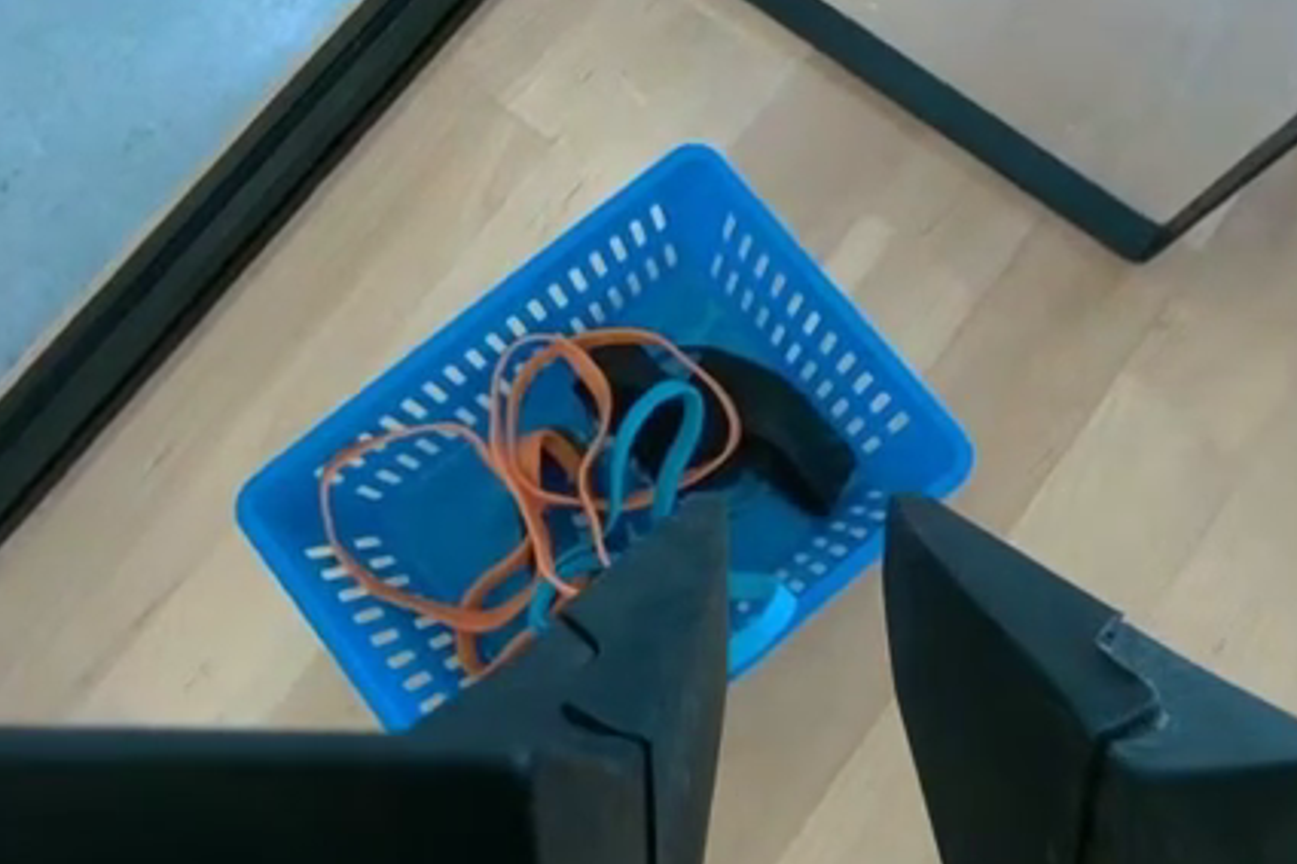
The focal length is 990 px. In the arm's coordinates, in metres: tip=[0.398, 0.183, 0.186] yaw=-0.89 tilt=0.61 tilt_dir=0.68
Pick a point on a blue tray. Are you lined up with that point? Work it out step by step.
Blue tray: at (791, 358)
Where the gripper would land if lowered straight down: (756, 587)
Offset right in the image ~ 0.013 m
Offset up in the image ~ 0.067 m
Image right, in the arm's axes = (cos(yaw), sin(yaw)) = (cos(-0.89), sin(-0.89)) = (0.629, -0.777)
Image up, in the arm's axes = (-sin(yaw), cos(yaw)) = (0.777, 0.629)
Move = offset right * image right + offset up * image up = 0.013 * (0.629, -0.777) + 0.067 * (0.777, 0.629) = (0.060, 0.032) m
Target = tip + move = (0.398, 0.183) + (0.060, 0.032) = (0.458, 0.215) m
Length of the move = sqrt(0.060**2 + 0.032**2) = 0.068 m
Lined up (within 0.02 m)? 0.068 >= 0.02, so no
